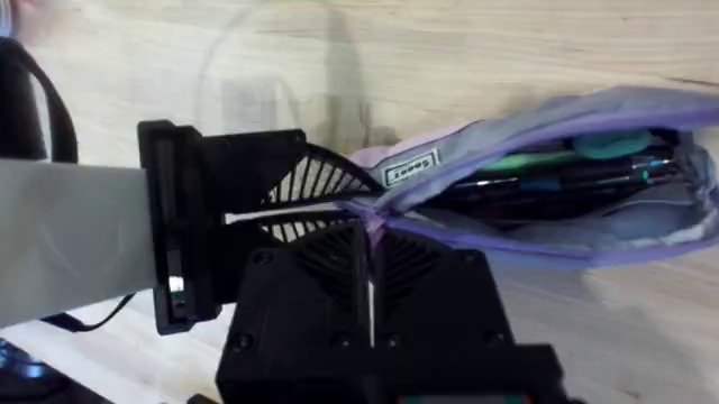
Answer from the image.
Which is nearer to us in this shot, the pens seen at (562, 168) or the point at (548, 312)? the pens seen at (562, 168)
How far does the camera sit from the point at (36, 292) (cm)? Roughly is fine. 14 cm
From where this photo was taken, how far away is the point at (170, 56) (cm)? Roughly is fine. 42 cm
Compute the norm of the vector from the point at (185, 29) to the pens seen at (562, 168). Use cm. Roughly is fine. 37 cm
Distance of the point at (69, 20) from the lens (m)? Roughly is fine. 0.48 m
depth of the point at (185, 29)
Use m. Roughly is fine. 0.41 m
